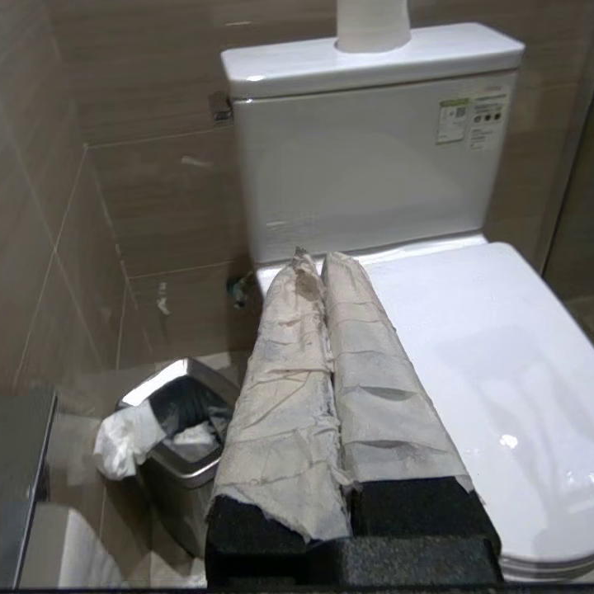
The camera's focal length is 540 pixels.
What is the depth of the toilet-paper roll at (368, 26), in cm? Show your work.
Actual size: about 10.6 cm
Edge pixels: (337, 26), (409, 26)
Size in the image = 409 - 337 = 72 px
Distance = focal length * actual size / size in the image = 540 * 10.6 / 72 = 79.5 cm
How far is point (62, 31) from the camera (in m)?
0.87
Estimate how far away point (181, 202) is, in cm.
110.8
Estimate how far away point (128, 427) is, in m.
0.83
